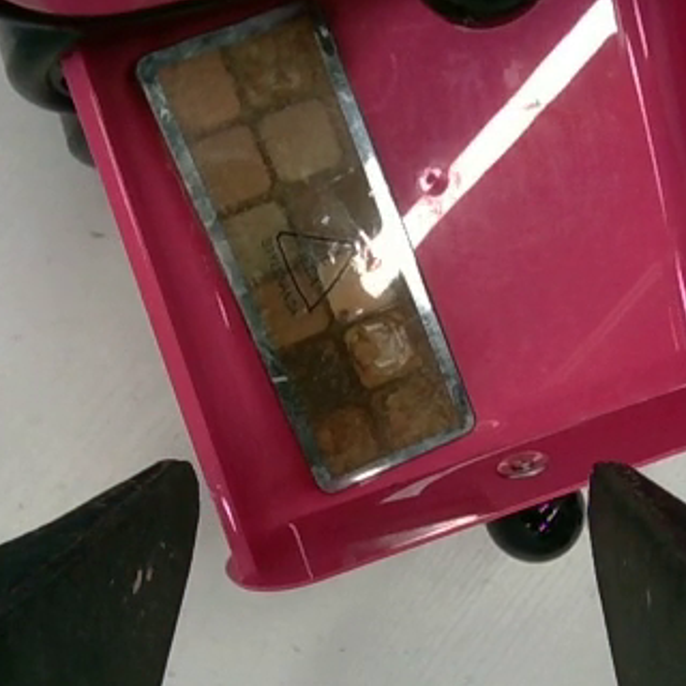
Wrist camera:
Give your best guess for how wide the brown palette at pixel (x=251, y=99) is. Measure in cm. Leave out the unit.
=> 4.9
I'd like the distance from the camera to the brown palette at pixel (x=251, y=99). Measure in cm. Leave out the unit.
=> 21.9
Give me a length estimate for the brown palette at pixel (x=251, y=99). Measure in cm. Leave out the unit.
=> 12.6
